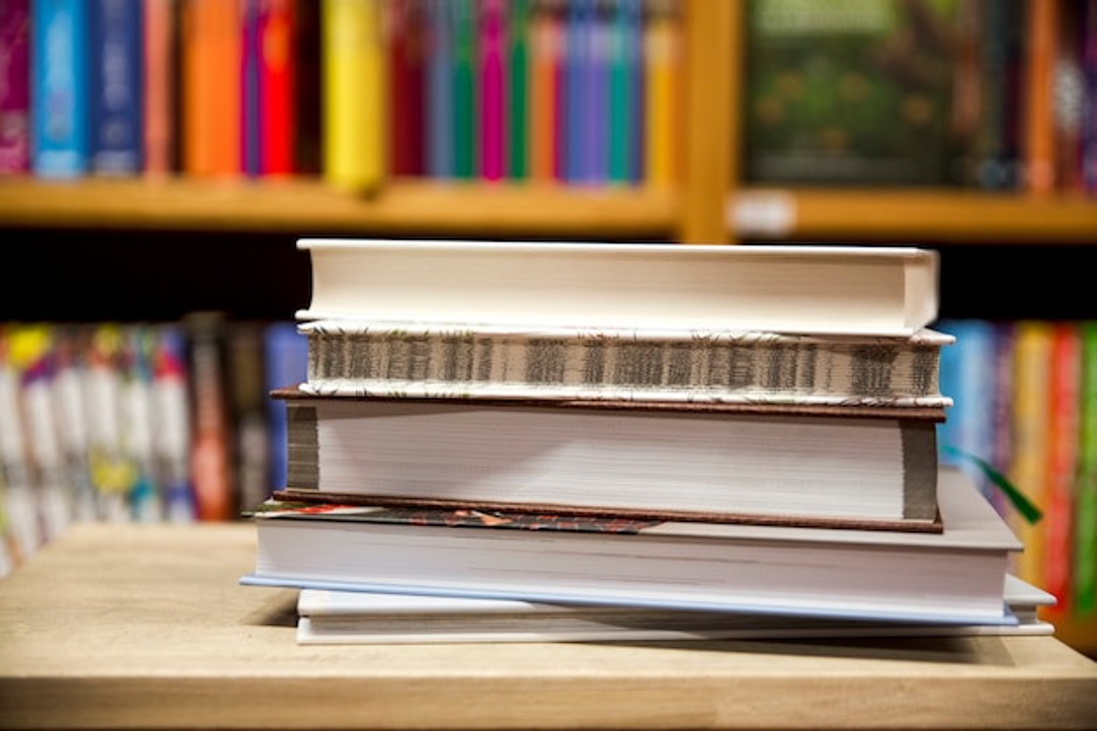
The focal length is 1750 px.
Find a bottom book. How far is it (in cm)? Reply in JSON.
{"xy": [651, 558], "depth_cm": 58.3}
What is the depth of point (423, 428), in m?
0.60
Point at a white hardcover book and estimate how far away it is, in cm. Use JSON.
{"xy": [628, 286], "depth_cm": 59.4}
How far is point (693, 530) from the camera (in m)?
0.58
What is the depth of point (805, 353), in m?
0.58
